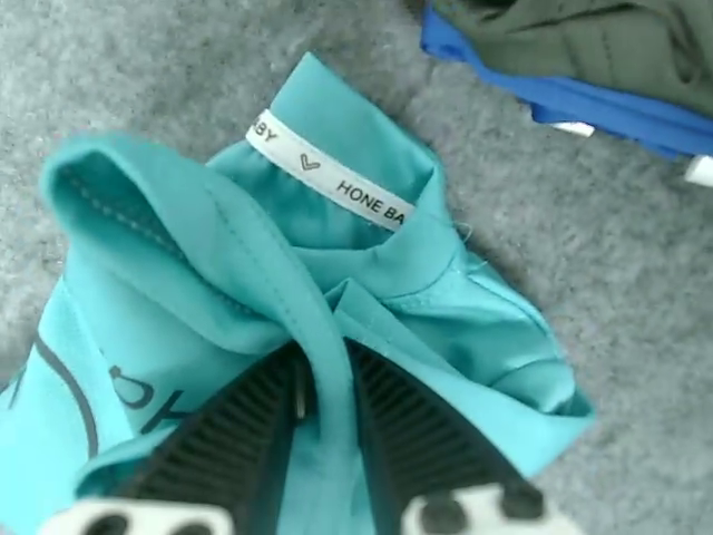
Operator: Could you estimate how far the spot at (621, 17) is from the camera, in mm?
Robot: 95 mm
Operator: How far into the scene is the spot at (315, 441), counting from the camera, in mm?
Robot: 120 mm
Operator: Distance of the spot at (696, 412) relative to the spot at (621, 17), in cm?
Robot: 13.4 cm
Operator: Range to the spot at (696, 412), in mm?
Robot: 166 mm
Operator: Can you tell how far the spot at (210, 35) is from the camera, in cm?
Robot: 15.4 cm
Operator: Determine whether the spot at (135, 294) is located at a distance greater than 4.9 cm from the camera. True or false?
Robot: True
